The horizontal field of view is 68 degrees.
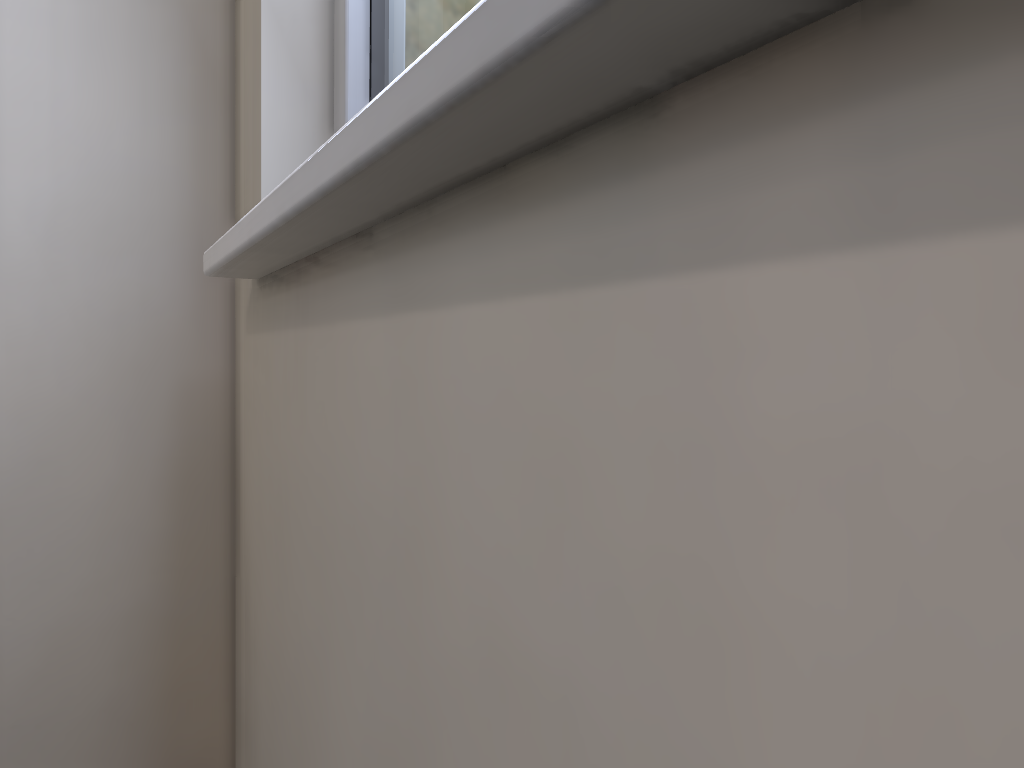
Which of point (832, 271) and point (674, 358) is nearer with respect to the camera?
point (832, 271)

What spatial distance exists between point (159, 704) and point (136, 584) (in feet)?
0.55

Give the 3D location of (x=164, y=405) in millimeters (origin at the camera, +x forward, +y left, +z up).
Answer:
(1014, 462, -29)

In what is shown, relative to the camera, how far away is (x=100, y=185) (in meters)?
0.97

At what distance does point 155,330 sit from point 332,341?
1.622 ft

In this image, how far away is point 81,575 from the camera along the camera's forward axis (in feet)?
3.19

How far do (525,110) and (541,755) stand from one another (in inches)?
10.80

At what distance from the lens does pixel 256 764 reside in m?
0.94

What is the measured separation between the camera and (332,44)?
0.93 meters

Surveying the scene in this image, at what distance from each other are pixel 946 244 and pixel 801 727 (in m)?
0.14

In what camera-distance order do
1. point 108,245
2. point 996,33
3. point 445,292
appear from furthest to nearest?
point 108,245 → point 445,292 → point 996,33

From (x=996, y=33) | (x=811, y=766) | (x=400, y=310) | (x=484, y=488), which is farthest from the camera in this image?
(x=400, y=310)

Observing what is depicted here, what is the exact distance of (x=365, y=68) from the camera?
89.7 centimetres

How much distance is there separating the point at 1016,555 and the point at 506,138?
240 mm

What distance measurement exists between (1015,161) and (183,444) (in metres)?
1.03

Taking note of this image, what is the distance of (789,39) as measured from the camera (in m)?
0.22

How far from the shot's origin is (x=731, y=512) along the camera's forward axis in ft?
0.78

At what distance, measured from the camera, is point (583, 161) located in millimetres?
309

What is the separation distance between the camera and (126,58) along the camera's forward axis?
0.98m

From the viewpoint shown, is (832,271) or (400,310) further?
(400,310)

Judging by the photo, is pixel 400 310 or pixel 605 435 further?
pixel 400 310

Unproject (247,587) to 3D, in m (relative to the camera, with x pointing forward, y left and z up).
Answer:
(0.983, 0.341, -0.262)

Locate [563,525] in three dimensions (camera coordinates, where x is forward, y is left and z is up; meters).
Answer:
(0.324, -0.022, -0.060)
